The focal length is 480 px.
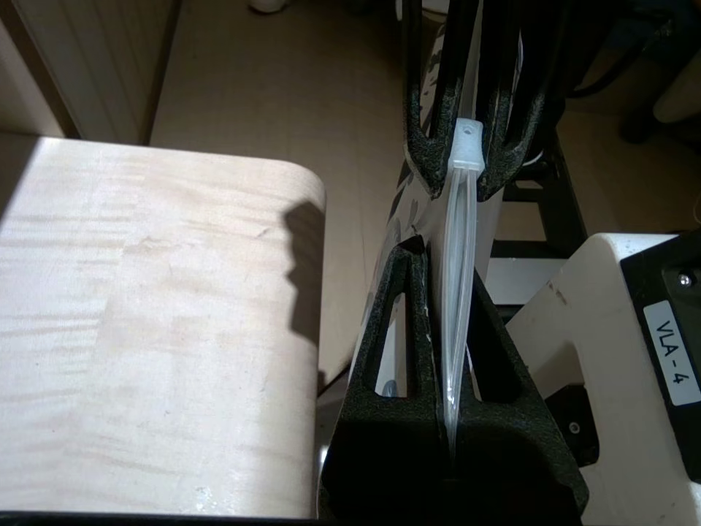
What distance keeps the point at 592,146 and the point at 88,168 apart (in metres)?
1.612

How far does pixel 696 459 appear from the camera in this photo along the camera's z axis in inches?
6.08

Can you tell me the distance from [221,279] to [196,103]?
1249 millimetres

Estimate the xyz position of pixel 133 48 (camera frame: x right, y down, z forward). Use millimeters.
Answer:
(-486, -484, 1103)

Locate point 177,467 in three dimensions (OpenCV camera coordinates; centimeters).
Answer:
(-9.3, 11.1, 26.2)

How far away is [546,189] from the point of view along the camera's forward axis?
517mm

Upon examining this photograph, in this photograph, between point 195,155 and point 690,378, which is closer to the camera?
point 690,378

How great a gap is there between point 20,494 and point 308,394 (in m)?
0.155

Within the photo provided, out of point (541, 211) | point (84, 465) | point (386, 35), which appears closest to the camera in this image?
point (84, 465)

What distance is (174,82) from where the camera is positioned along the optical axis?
1.436 meters

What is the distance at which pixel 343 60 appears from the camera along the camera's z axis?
1614 millimetres

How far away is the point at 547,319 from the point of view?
0.882ft

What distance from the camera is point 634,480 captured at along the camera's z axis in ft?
0.606

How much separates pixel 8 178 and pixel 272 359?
22.7 cm

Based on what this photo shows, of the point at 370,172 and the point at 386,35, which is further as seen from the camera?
the point at 386,35

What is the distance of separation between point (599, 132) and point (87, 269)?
1.719 metres

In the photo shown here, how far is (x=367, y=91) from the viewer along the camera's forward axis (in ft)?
5.099

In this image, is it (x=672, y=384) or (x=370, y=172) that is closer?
(x=672, y=384)

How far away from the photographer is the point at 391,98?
1.554 m

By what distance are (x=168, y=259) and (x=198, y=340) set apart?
0.062 m

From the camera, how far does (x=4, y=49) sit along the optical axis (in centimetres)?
30.3

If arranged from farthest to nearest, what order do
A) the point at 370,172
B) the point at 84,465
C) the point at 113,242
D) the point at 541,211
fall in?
the point at 370,172, the point at 541,211, the point at 113,242, the point at 84,465

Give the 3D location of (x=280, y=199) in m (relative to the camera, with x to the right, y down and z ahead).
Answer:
(-0.052, -0.048, 0.361)
